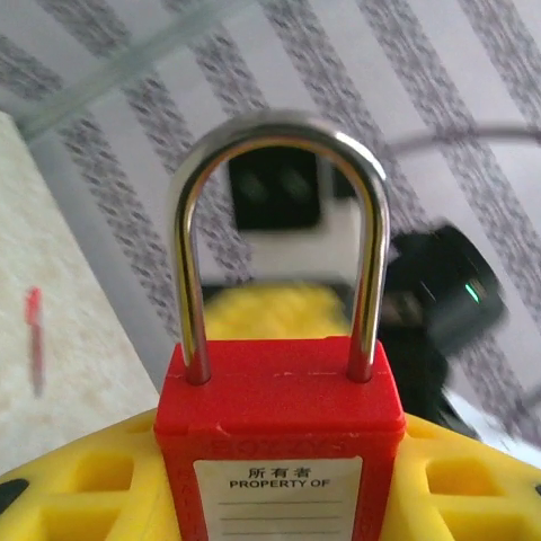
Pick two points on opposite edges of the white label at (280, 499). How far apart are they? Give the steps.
Real span ≈ 2.5 cm
Edge pixels: (202, 501), (357, 499)
Span in the image = √((357 − 202)² + (501 − 499)²) = 155 px
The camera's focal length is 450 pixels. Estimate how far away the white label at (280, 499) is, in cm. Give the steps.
Distance = focal length × real span ÷ span in the image = 450 × 2.5 ÷ 155 = 7.3 cm
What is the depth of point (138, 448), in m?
0.070
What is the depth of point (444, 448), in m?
0.071
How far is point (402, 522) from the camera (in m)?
0.057
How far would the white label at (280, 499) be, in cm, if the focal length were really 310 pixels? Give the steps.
Distance = focal length × real span ÷ span in the image = 310 × 2.5 ÷ 155 = 5.0 cm
